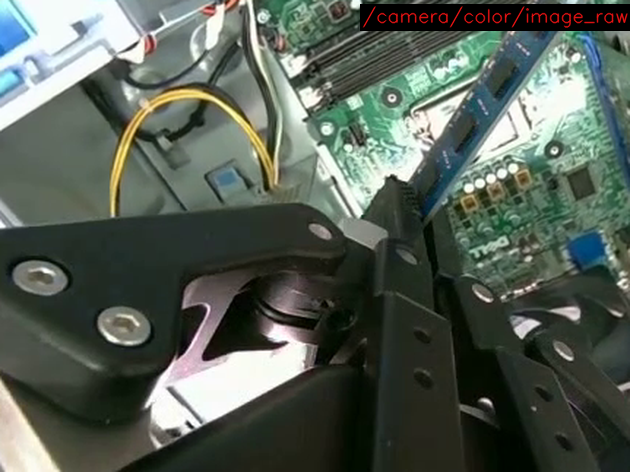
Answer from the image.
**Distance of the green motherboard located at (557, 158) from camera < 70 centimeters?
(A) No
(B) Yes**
(B) Yes

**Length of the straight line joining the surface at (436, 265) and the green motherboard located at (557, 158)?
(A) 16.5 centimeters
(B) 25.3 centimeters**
(B) 25.3 centimeters

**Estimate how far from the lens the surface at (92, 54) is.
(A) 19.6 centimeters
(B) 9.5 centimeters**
(A) 19.6 centimeters

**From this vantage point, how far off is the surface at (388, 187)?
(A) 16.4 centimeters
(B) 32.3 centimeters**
(A) 16.4 centimeters

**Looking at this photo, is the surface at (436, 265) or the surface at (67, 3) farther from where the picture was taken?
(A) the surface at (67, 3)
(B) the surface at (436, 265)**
(A) the surface at (67, 3)

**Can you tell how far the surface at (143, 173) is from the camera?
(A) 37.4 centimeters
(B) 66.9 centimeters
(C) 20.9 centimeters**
(A) 37.4 centimeters

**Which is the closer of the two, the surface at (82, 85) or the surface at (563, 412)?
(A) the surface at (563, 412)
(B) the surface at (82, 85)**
(A) the surface at (563, 412)

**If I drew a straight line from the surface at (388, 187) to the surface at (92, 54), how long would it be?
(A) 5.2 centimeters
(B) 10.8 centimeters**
(B) 10.8 centimeters

